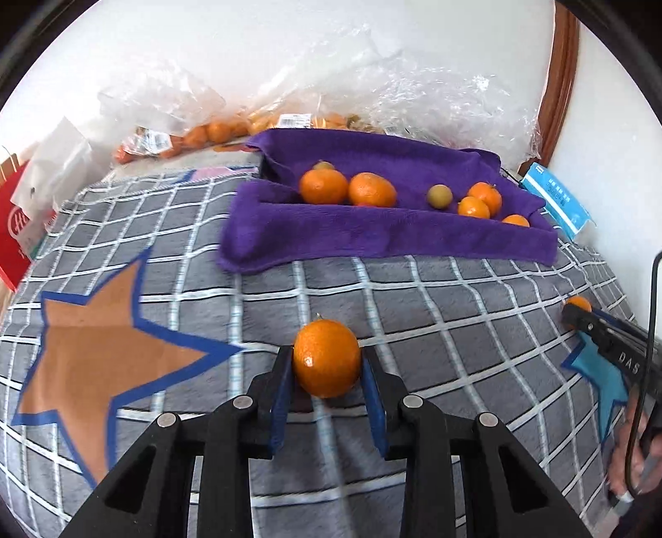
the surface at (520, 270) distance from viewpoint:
20.6 centimeters
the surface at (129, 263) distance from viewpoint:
15.5 centimeters
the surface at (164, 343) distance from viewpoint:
11.7 centimeters
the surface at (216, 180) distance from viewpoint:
24.9 centimeters
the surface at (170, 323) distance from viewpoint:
12.7 centimeters
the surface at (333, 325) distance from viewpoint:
11.0 centimeters
